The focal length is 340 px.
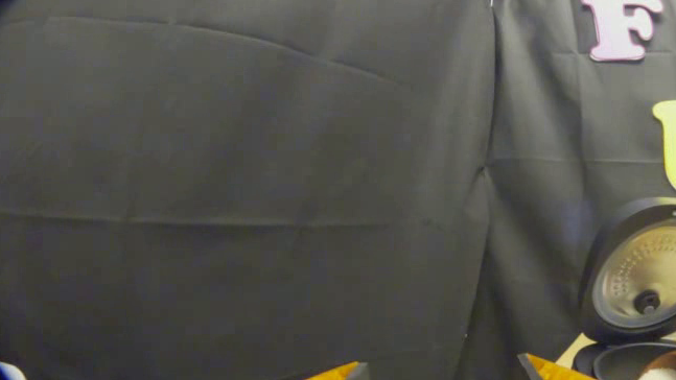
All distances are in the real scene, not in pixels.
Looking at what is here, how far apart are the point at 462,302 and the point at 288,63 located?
0.911 metres

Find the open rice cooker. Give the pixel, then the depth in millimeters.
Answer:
[653,270], 329 millimeters

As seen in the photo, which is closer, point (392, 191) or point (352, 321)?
point (352, 321)

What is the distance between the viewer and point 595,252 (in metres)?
0.363

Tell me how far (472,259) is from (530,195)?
0.978 ft

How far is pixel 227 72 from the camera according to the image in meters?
0.604

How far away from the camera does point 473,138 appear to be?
3.246ft

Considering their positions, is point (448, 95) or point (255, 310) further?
point (448, 95)

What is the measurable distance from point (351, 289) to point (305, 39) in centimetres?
65.7

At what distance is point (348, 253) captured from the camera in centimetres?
75.2

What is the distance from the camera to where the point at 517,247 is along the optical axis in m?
0.907

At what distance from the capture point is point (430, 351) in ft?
2.842

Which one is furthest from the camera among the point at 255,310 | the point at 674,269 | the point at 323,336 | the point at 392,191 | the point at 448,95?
the point at 448,95

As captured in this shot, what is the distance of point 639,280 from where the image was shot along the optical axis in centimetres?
34.4

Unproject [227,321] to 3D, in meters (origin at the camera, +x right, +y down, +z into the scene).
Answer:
(-0.238, 0.282, 0.597)

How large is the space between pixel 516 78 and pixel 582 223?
2.040 feet

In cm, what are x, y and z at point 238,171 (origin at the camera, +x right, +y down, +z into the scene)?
(-19.4, -3.9, 62.7)

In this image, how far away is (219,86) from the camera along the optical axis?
598 mm
